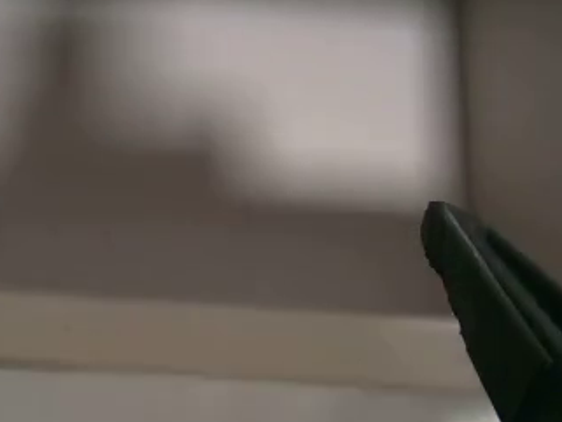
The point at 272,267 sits 30.6 centimetres from the camera.
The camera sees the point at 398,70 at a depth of 33.4 centimetres.
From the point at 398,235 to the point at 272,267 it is 7.0 centimetres.
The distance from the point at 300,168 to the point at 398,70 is 7.8 centimetres.
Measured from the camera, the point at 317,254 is 31.2 centimetres away.
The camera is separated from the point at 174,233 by 29.9 centimetres.
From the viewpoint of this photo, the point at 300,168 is 31.6 centimetres away.
